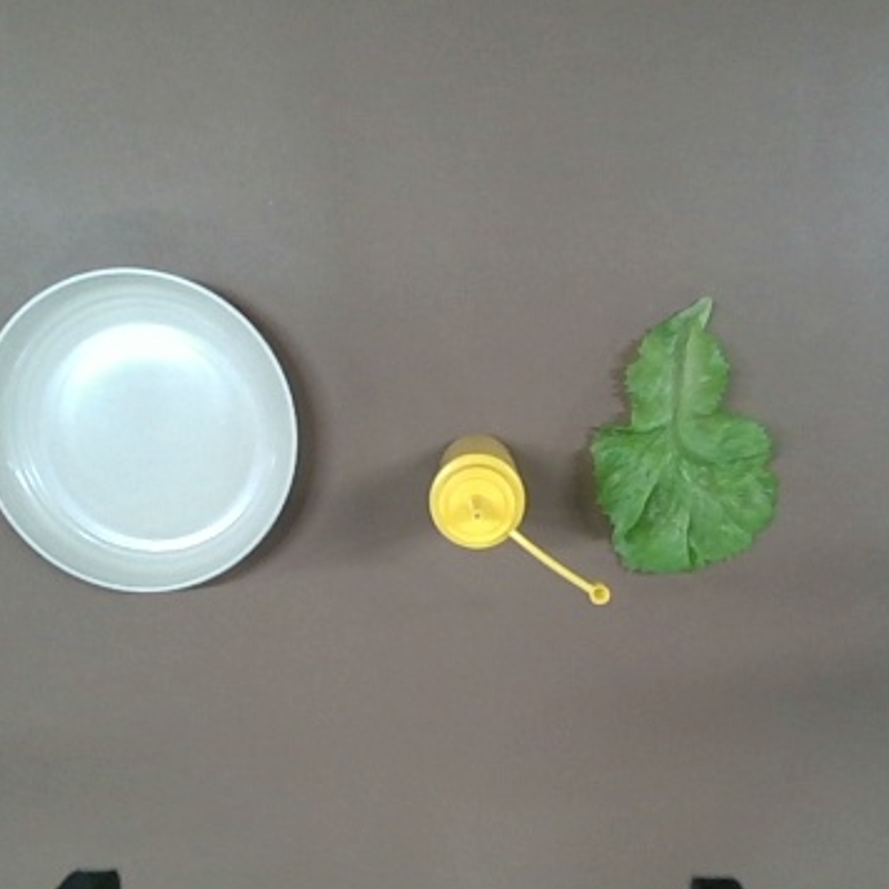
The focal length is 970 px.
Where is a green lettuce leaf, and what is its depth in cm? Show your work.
Position in the image: (685, 488)
Edge pixels: (635, 361), (721, 560)
Span in the image = sqrt((721 - 635)**2 + (560 - 361)**2) = 217 px
Real span ~ 14.0 cm
Depth = focal length * real span / span in the image = 970 * 14.0 / 217 = 62.6 cm
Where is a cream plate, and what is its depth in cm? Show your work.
Position in the image: (136, 433)
Edge pixels: (136, 270), (136, 590)
Span in the image = 590 - 270 = 320 px
Real span ~ 19.6 cm
Depth = focal length * real span / span in the image = 970 * 19.6 / 320 = 59.4 cm
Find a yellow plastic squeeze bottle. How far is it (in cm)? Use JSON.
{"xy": [480, 495], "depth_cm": 46.9}
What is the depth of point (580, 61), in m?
0.570
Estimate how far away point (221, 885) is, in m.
0.681
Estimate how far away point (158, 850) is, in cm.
67.5
